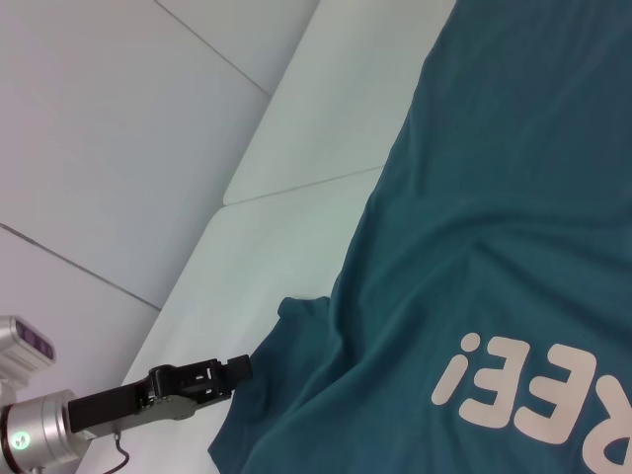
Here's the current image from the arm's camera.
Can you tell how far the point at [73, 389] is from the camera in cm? 79.2
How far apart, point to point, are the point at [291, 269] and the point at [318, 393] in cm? 17.7
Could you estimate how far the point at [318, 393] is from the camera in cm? 45.7
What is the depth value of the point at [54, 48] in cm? 76.9
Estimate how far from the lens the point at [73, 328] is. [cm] 79.1
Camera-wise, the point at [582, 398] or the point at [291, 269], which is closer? point at [582, 398]
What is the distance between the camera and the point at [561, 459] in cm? 29.6
